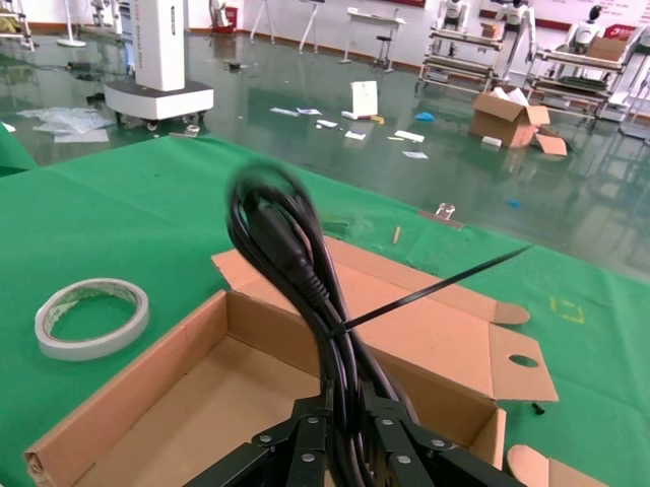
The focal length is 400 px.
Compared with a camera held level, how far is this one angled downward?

Approx. 30 degrees

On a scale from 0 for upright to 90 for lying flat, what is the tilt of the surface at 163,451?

Approx. 90 degrees

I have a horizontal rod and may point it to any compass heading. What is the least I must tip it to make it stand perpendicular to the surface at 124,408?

Approx. 3 degrees

